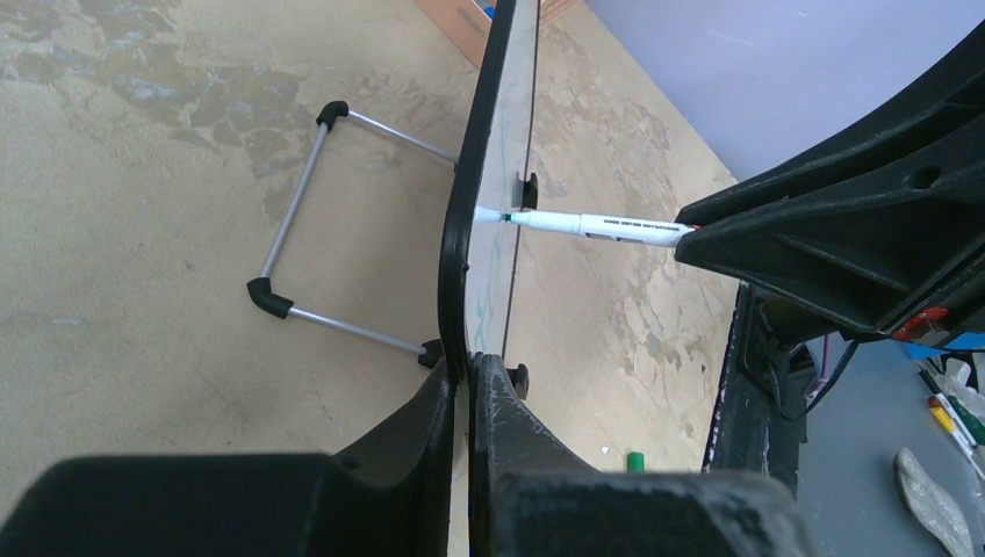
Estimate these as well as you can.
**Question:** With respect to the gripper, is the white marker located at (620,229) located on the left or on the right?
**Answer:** right

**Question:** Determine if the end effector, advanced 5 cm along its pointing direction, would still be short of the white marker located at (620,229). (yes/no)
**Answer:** yes

